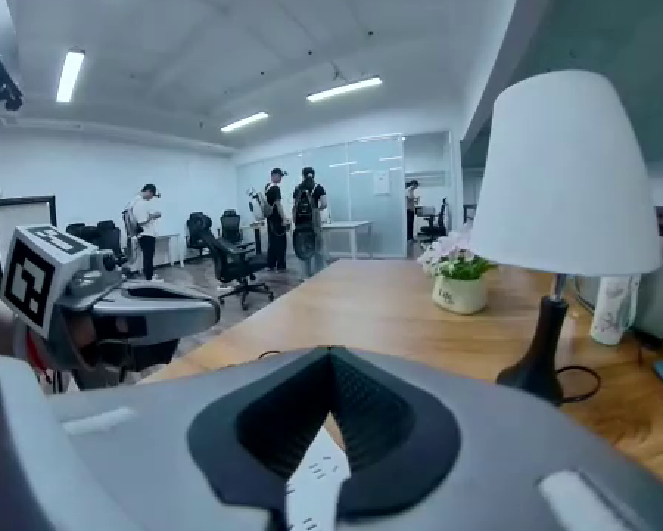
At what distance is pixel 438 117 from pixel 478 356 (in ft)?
13.729

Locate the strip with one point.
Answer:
[310,502]

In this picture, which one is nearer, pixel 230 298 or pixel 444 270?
pixel 444 270

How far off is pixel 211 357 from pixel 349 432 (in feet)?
1.258

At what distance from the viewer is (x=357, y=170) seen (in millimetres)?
3977

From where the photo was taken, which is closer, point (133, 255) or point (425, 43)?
point (425, 43)

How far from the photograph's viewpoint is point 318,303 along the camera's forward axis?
61.1cm

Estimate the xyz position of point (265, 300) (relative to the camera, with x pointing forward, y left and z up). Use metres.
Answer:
(2.550, 0.760, -0.411)

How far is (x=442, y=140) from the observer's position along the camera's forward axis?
3.632 meters

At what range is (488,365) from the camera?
0.304 metres

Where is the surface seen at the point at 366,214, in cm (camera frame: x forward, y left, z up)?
(412.6, -66.1, 96.0)

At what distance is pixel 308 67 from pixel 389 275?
4.159 metres

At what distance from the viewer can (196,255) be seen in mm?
4707

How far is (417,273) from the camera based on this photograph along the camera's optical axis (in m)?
0.785

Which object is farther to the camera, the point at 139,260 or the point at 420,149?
the point at 420,149

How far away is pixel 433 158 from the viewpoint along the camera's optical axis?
3894 mm

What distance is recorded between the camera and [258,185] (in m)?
4.922

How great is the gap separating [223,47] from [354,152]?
291.1 cm
